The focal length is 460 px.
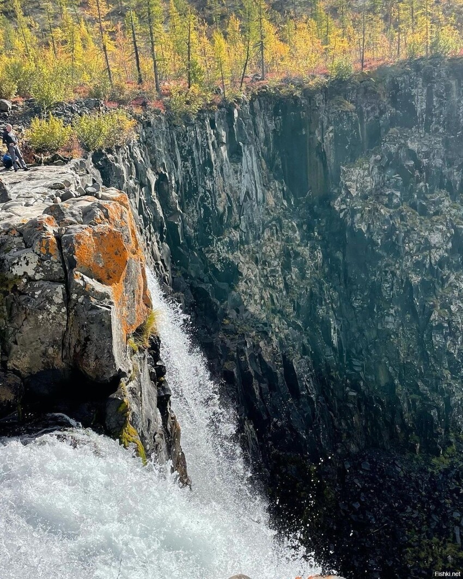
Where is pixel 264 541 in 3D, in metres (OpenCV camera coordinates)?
(0.84, 6.31, 11.66)

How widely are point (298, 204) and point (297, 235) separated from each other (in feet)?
12.0

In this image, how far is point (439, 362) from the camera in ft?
125

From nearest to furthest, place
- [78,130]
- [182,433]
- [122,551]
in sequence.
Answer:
[122,551], [182,433], [78,130]

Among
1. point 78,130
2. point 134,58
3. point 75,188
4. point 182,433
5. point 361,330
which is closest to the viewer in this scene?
point 75,188

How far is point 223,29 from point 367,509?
212ft

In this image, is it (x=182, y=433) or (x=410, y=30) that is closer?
(x=182, y=433)

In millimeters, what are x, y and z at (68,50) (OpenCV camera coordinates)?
(-15848, -23228, 45281)

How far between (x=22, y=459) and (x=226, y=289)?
26645mm

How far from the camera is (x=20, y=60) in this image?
32.4 metres

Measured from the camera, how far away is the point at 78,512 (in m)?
7.82

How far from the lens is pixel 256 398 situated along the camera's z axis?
104 ft

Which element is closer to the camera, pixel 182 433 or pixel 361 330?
pixel 182 433

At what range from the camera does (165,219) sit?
1242 inches

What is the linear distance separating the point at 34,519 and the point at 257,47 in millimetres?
48315

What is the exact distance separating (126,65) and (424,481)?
152ft

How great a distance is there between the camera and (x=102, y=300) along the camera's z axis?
10570mm

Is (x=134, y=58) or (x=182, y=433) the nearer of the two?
(x=182, y=433)

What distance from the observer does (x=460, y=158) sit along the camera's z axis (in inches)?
1655

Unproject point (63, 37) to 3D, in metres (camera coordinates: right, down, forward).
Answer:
(-18.03, -26.97, 49.84)

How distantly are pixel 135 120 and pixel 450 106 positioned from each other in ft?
96.1

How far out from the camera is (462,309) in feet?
129

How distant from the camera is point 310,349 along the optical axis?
122ft
